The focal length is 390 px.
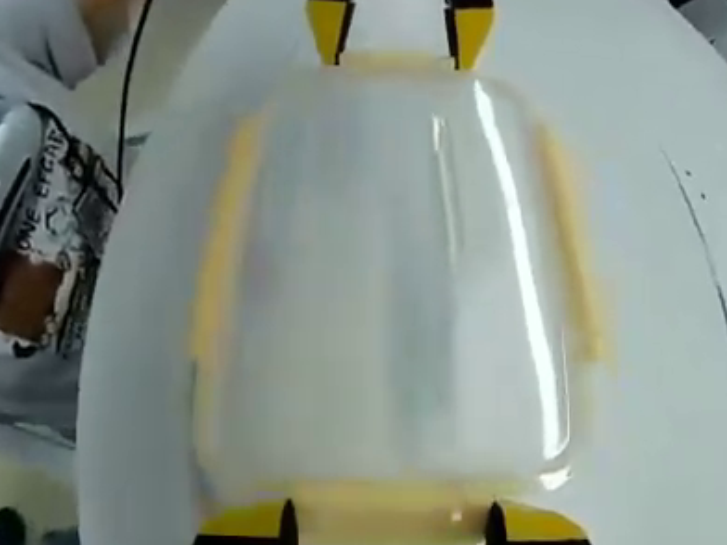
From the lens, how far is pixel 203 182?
0.983ft

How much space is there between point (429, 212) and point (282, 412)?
0.484ft

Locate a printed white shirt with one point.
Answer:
[58, 221]

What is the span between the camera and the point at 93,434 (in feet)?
0.69

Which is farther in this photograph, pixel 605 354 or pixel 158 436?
pixel 605 354

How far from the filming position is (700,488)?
0.19 metres

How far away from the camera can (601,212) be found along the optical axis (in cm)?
29.9

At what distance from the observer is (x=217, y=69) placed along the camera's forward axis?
37.5 cm

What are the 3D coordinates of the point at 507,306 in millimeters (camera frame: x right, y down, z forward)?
(82, 18, 214)

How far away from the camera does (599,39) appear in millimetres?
474

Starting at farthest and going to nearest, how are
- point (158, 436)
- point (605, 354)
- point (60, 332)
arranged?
point (60, 332) > point (605, 354) > point (158, 436)

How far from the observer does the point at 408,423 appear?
0.18 m

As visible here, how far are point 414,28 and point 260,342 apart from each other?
421 mm

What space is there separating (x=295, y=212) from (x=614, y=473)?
280 millimetres

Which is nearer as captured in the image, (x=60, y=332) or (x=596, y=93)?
(x=60, y=332)

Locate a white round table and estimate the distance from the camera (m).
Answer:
(707, 442), 0.208 m

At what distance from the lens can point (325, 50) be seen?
0.18 metres

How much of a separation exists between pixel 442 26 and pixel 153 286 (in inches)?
17.42

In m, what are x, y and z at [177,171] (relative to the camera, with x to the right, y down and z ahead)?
(-0.161, -0.093, 0.306)
